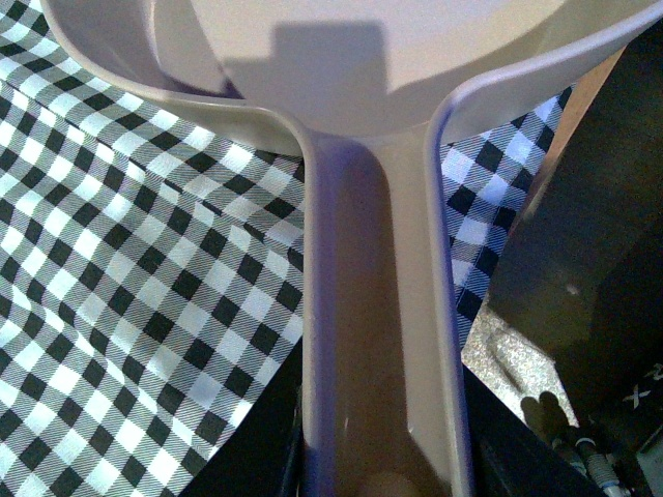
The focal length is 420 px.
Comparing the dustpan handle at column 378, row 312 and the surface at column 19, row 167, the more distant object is the surface at column 19, row 167.
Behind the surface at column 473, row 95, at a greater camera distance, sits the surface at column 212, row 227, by 8.8 centimeters.
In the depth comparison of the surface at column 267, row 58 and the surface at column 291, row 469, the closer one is the surface at column 291, row 469.
